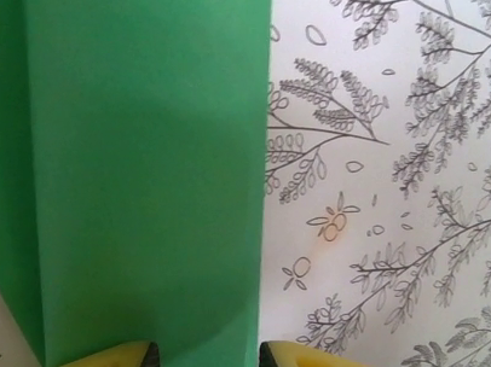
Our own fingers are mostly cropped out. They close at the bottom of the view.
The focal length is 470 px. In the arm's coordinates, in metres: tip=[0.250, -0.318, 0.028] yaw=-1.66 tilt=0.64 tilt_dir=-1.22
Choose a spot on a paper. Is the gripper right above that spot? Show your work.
Paper: at (136, 140)
Spot straight below the gripper: (194, 348)
Error right in the image: about -0.012 m
Error up in the image: about 0.045 m
Image right, in the arm's axes = (cos(yaw), sin(yaw)) = (cos(-1.66), sin(-1.66)) = (-0.089, -0.996)
Image up, in the arm's axes = (-sin(yaw), cos(yaw)) = (0.996, -0.089)
Move = error right * image right + error up * image up = -0.012 * (-0.089, -0.996) + 0.045 * (0.996, -0.089) = (0.046, 0.008) m
Target = tip + move = (0.250, -0.318) + (0.046, 0.008) = (0.296, -0.310) m
Length of the move = sqrt(0.046^2 + 0.008^2) = 0.047 m
Lined up (within 0.02 m)? 0.047 >= 0.02, so no
